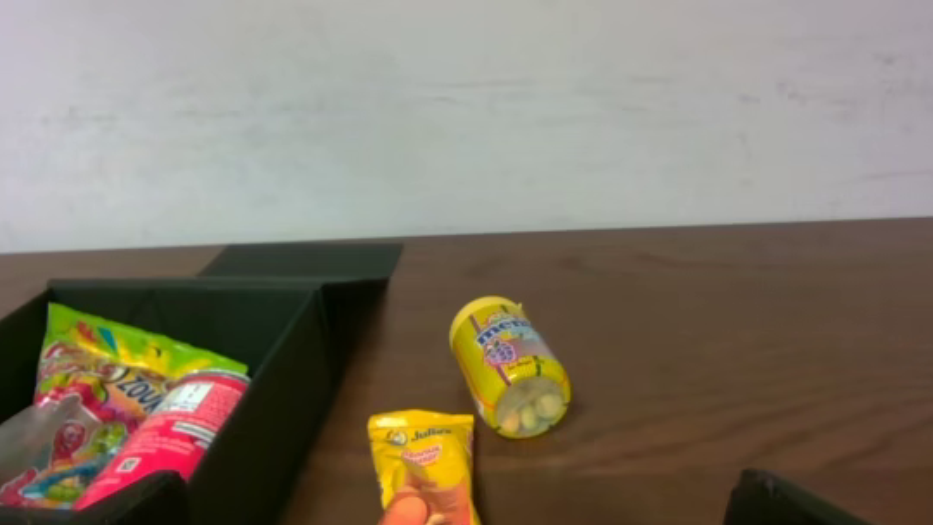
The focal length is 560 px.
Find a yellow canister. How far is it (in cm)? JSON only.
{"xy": [515, 373], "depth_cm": 31.2}
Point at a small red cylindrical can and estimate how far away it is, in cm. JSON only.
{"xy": [166, 446], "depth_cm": 25.5}
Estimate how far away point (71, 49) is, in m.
0.537
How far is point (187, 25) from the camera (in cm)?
52.2
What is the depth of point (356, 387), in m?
0.395
